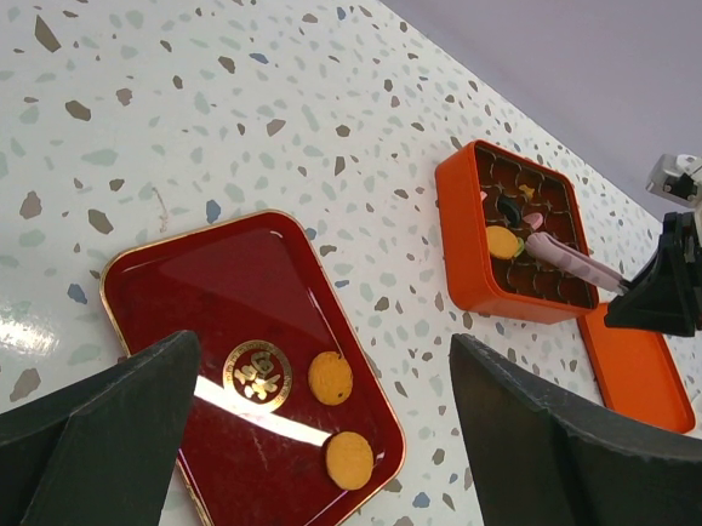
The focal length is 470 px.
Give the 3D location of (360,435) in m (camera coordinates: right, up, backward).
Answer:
(0.008, -0.139, -0.378)

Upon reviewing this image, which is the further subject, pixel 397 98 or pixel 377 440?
pixel 397 98

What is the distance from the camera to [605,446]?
0.063m

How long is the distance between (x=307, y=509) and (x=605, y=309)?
505 mm

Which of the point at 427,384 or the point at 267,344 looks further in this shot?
the point at 427,384

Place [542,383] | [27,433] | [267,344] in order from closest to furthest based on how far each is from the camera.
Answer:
1. [27,433]
2. [542,383]
3. [267,344]

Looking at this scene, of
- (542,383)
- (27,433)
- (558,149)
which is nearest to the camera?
(27,433)

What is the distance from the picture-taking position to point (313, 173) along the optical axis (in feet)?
1.505

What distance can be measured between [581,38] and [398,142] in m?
0.322

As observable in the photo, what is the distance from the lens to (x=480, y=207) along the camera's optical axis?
483 millimetres

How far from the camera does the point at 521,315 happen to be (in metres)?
0.531

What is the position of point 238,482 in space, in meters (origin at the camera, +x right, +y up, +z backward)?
(-0.078, -0.153, -0.326)

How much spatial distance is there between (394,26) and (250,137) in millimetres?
307

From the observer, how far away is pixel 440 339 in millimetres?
473

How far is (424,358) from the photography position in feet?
1.493

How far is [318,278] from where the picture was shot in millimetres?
405

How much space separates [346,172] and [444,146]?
0.549 ft

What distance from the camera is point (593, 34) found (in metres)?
0.627

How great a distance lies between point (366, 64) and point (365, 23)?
0.069 m

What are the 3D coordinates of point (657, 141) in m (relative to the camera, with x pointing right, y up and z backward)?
(0.489, 0.194, -0.747)

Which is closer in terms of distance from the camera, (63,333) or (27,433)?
(27,433)

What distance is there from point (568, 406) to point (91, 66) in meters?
0.422

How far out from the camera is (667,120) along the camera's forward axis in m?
0.713
